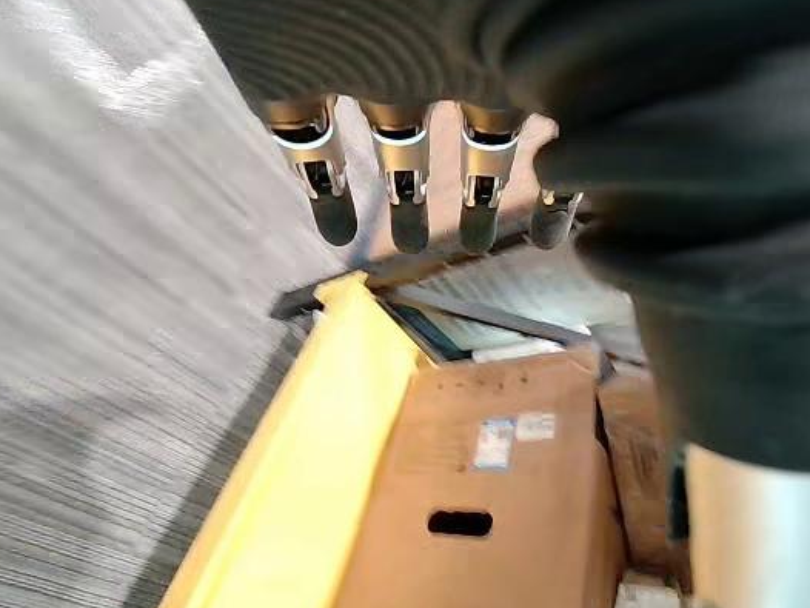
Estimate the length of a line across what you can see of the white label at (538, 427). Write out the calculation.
Actual size ≈ 4.3 cm
Opposite edges: (516, 427), (555, 427)
Apparent size = 555 - 516 = 39 px
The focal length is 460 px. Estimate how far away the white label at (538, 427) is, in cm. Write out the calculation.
Depth = focal length * actual size / apparent size = 460 * 4.3 / 39 = 50.7 cm
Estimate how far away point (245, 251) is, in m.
0.708
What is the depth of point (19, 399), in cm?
47.1
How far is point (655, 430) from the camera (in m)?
0.464
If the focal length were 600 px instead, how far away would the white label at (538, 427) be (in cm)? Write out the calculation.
Depth = focal length * actual size / apparent size = 600 * 4.3 / 39 = 66.2 cm
